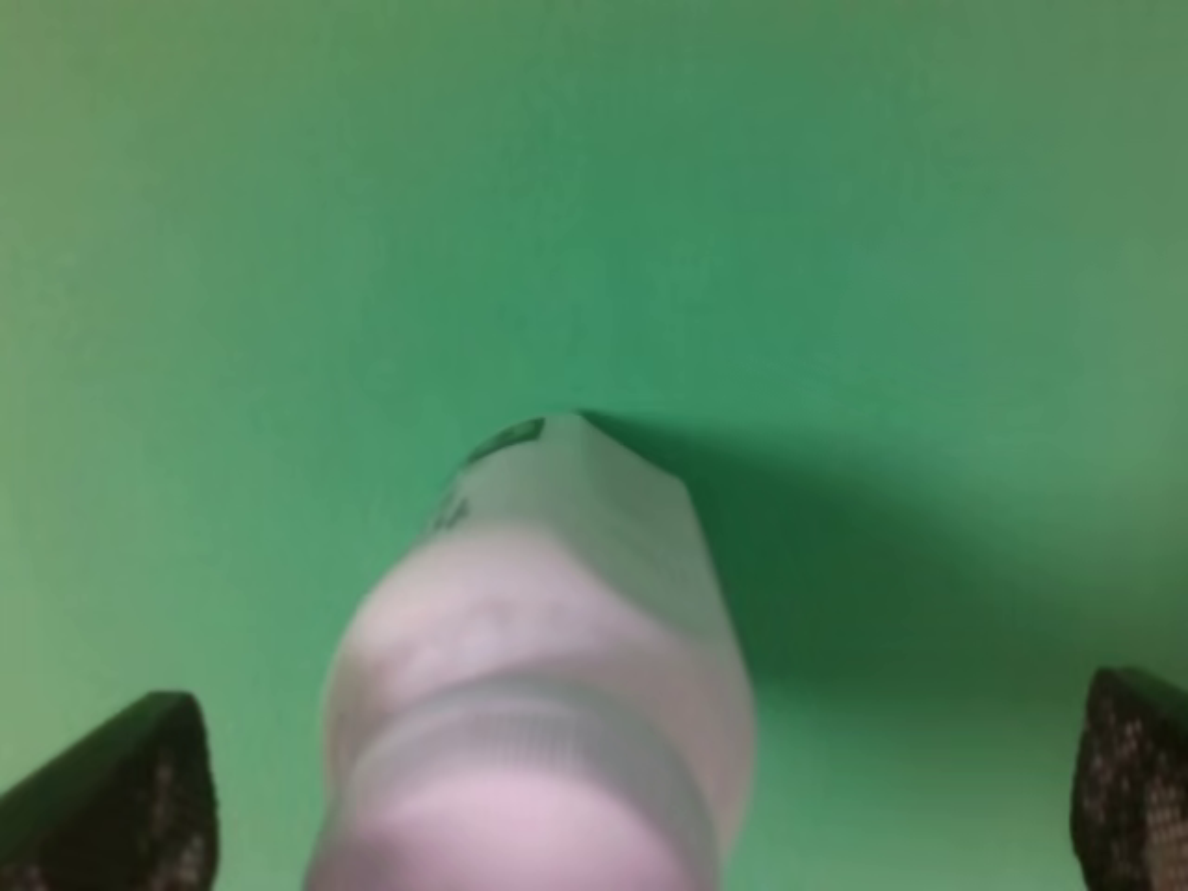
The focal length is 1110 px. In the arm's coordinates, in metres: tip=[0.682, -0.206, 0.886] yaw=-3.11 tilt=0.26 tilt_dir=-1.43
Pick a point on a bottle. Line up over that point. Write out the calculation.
Bottle: at (559, 650)
Where the gripper would land: (633, 740)
Error right in the picture ≈ -0.008 m
Error up in the picture ≈ 0.009 m
Picture right, in the arm's axes = (cos(yaw), sin(yaw)) = (cos(-3.11), sin(-3.11)) = (-1.000, -0.032)
Picture up, in the arm's axes = (-sin(yaw), cos(yaw)) = (0.032, -1.000)
Move = error right × picture right + error up × picture up = -0.008 × (-1.000, -0.032) + 0.009 × (0.032, -1.000) = (0.008, -0.009) m
Target = tip + move = (0.682, -0.206) + (0.008, -0.009) = (0.690, -0.215) m
Length of the move = √(0.008² + (-0.009)²) = 0.012 m
Lined up to begin with (within 0.02 m)? 0.012 < 0.02, so yes
